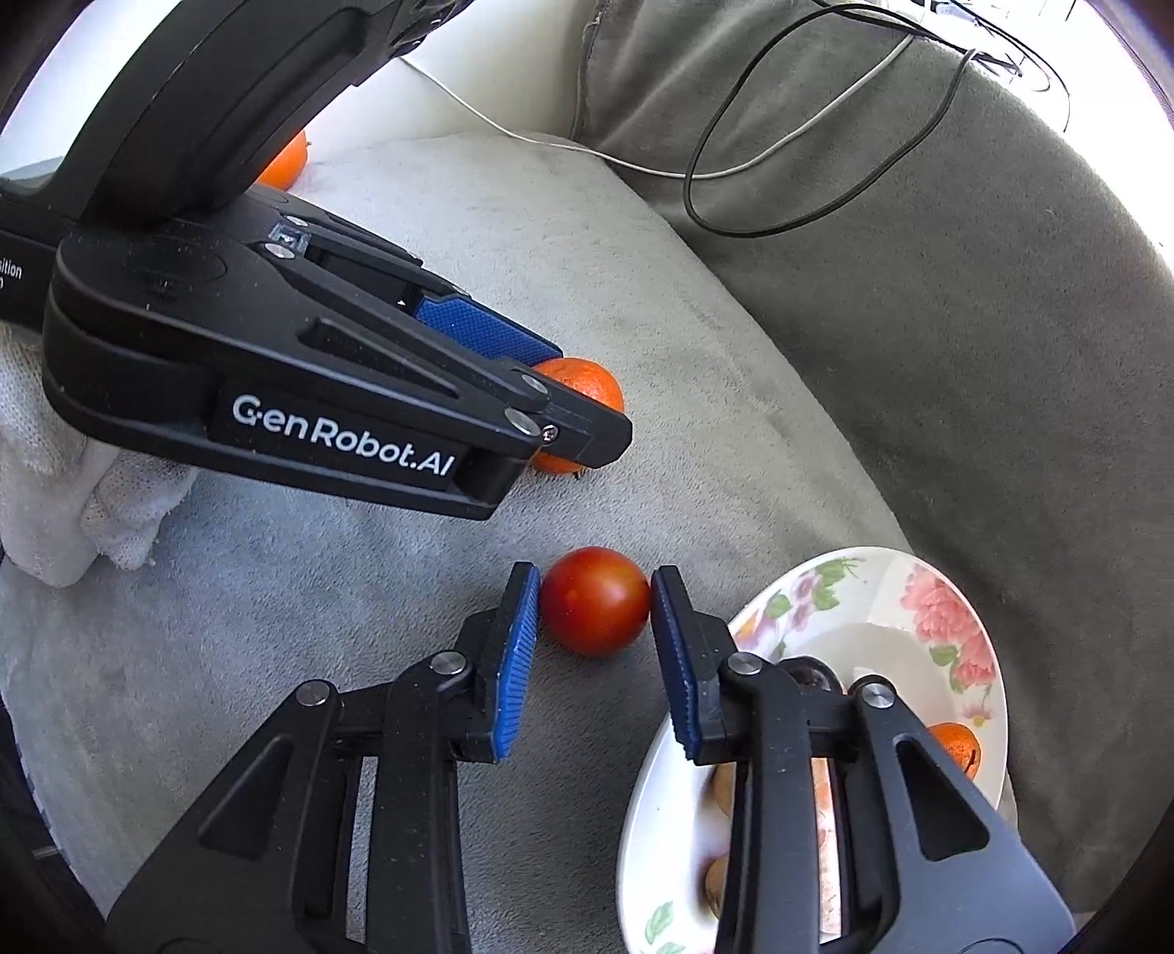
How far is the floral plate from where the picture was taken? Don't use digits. thirteen centimetres
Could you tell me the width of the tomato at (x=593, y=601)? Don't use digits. three centimetres
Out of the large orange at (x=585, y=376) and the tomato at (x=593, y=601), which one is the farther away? the large orange
